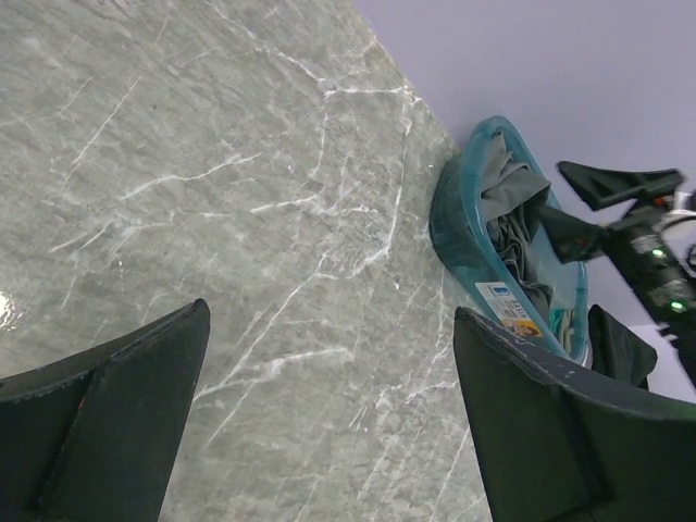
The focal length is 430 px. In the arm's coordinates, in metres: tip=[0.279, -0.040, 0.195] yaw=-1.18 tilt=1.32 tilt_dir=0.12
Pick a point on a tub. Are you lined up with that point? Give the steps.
Tub: pixel (462, 234)
Spot straight below the gripper: (129, 352)
Offset right in the image ≈ 0.327 m
Offset up in the image ≈ 0.165 m
Image right, in the arm's axes = (cos(yaw), sin(yaw)) = (cos(-1.18), sin(-1.18)) = (0.381, -0.925)
Image up, in the arm's axes = (-sin(yaw), cos(yaw)) = (0.925, 0.381)
Move = offset right · image right + offset up · image up = 0.327 · (0.381, -0.925) + 0.165 · (0.925, 0.381) = (0.277, -0.240) m
Target = tip + move = (0.279, -0.040) + (0.277, -0.240) = (0.556, -0.280) m
Distance to move = √(0.277² + (-0.240)²) = 0.367 m
Lined up (within 0.02 m)? 0.367 ≥ 0.02, so no
